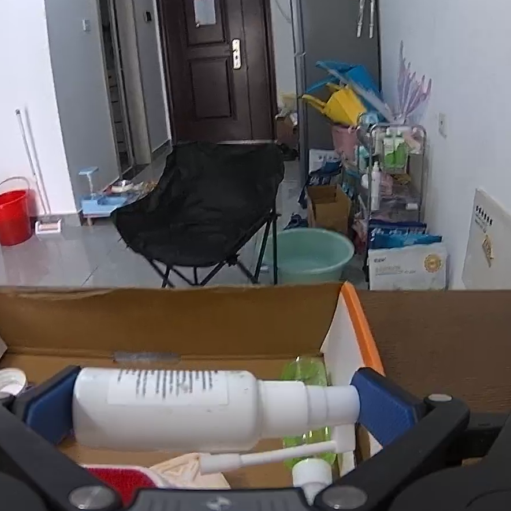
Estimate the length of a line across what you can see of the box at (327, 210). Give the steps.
Real size: about 20.7 cm
Endpoints: (308, 211), (350, 209)
Size in the image = sqrt((350 - 308)^2 + (211 - 209)^2) = 42 px
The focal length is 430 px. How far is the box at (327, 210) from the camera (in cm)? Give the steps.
Depth = focal length * real size / size in the image = 430 * 20.7 / 42 = 211.9 cm
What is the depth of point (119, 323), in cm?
34.2
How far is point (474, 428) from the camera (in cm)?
7.6
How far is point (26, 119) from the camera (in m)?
2.417
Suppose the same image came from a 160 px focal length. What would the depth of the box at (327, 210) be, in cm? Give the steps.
Depth = focal length * real size / size in the image = 160 * 20.7 / 42 = 78.9 cm
